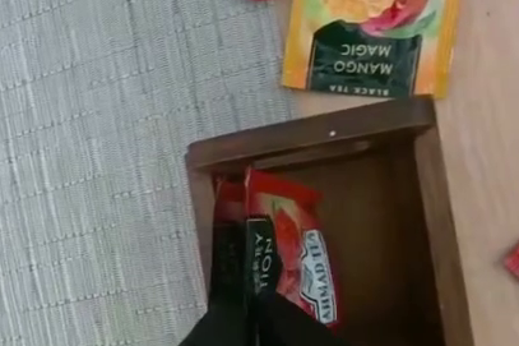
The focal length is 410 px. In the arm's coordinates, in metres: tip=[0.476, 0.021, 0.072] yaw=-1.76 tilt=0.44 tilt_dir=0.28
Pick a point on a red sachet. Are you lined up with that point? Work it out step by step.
Red sachet: pixel (293, 253)
Where the gripper would land: (265, 280)
Gap right in the image ≈ 0.013 m
Gap up in the image ≈ 0.013 m
Image right, in the arm's axes = (cos(yaw), sin(yaw)) = (cos(-1.76), sin(-1.76)) = (-0.188, -0.982)
Image up, in the arm's axes = (-sin(yaw), cos(yaw)) = (0.982, -0.188)
Move = gap right · image right + gap up · image up = 0.013 · (-0.188, -0.982) + 0.013 · (0.982, -0.188) = (0.010, -0.015) m
Goal = tip + move = (0.476, 0.021) + (0.010, -0.015) = (0.486, 0.006) m
Distance to move = √(0.010² + (-0.015)²) = 0.018 m
Lined up (within 0.02 m)? 0.018 < 0.02, so yes
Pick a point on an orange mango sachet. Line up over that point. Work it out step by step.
Orange mango sachet: pixel (370, 41)
Where the gripper would land: (265, 280)
Gap right in the image ≈ 0.044 m
Gap up in the image ≈ 0.098 m
Image right, in the arm's axes = (cos(yaw), sin(yaw)) = (cos(-1.76), sin(-1.76)) = (-0.188, -0.982)
Image up, in the arm's axes = (-sin(yaw), cos(yaw)) = (0.982, -0.188)
Move = gap right · image right + gap up · image up = 0.044 · (-0.188, -0.982) + 0.098 · (0.982, -0.188) = (0.088, -0.062) m
Goal = tip + move = (0.476, 0.021) + (0.088, -0.062) = (0.564, -0.041) m
Distance to move = √(0.088² + (-0.062)²) = 0.108 m
Lined up before the move (within 0.02 m)? 0.108 ≥ 0.02, so no
